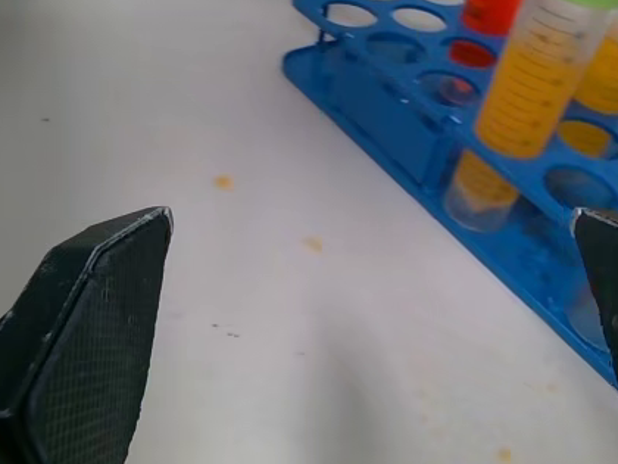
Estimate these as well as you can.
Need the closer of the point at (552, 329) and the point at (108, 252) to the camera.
The point at (108, 252)

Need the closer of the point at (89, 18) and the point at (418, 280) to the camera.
The point at (418, 280)

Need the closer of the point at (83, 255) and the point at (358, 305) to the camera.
The point at (83, 255)

